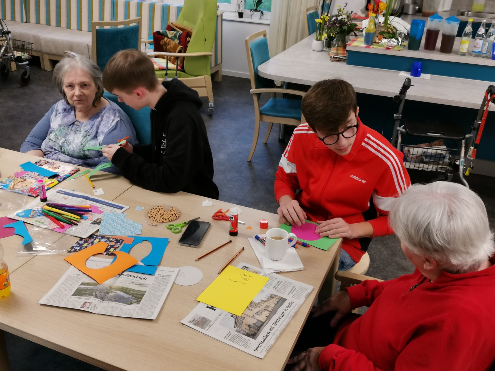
distance camera to the white napkin	2.11m
camera depth of the black eyeglasses	2.20m
the green construction paper at (315, 242) distance from viewpoint	2.21m
depth reading for the blue construction paper at (149, 258)	2.12m
the black eyeglasses at (343, 133) to the newspaper at (113, 291) straight line	0.90m
the spot at pixel (468, 315)/the newspaper at (113, 291) closer to camera	The spot at pixel (468, 315)
